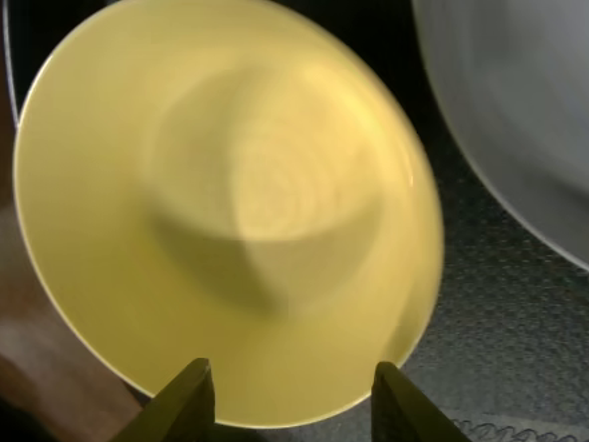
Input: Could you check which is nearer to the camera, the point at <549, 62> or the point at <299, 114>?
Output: the point at <549, 62>
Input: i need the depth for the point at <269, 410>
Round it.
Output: ~13cm
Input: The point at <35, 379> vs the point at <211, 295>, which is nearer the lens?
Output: the point at <211, 295>
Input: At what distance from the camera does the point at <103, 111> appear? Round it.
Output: ~13cm
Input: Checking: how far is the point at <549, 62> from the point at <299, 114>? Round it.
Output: ~7cm
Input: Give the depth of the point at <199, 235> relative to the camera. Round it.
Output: ~16cm
